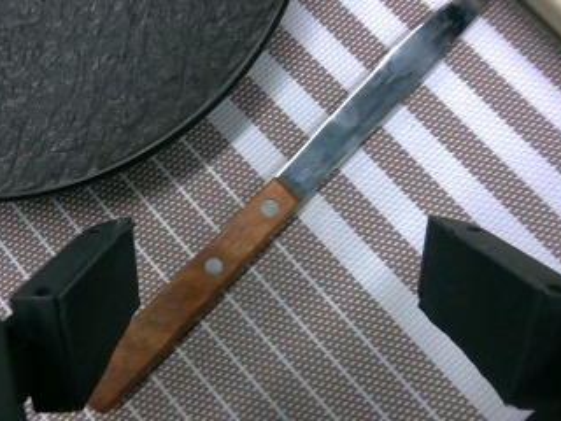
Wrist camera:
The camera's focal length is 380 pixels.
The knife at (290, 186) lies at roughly 14.0cm from the camera.
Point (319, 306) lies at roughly 14.2cm from the camera.
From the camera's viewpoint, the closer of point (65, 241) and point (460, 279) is point (460, 279).
